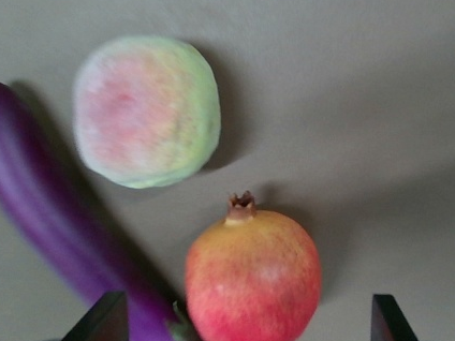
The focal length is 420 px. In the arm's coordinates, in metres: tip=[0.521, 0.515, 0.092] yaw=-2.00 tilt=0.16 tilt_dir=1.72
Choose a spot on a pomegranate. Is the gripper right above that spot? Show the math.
Pomegranate: pixel (252, 266)
Going straight down, the gripper lands at: (267, 261)
Gap right in the picture: about -0.006 m
Gap up in the picture: about -0.001 m
Picture right, in the arm's axes = (cos(yaw), sin(yaw)) = (cos(-2.00), sin(-2.00)) = (-0.416, -0.909)
Picture up, in the arm's axes = (-sin(yaw), cos(yaw)) = (0.909, -0.416)
Move = gap right * picture right + gap up * picture up = -0.006 * (-0.416, -0.909) + (-0.001) * (0.909, -0.416) = (0.002, 0.006) m
Goal = tip + move = (0.521, 0.515) + (0.002, 0.006) = (0.523, 0.521) m
Length of the move = sqrt(0.002^2 + 0.006^2) = 0.006 m
Lined up (within 0.02 m)? 0.006 < 0.02, so yes
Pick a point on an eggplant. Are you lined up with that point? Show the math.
Eggplant: pixel (38, 196)
Going straight down, the gripper lands at: (267, 261)
Gap right in the picture: about -0.137 m
Gap up in the picture: about 0.021 m
Picture right, in the arm's axes = (cos(yaw), sin(yaw)) = (cos(-2.00), sin(-2.00)) = (-0.416, -0.909)
Picture up, in the arm's axes = (-sin(yaw), cos(yaw)) = (0.909, -0.416)
Move = gap right * picture right + gap up * picture up = -0.137 * (-0.416, -0.909) + 0.021 * (0.909, -0.416) = (0.076, 0.116) m
Goal = tip + move = (0.521, 0.515) + (0.076, 0.116) = (0.597, 0.631) m
Length of the move = sqrt(0.076^2 + 0.116^2) = 0.139 m
Lined up (within 0.02 m)? 0.139 >= 0.02, so no
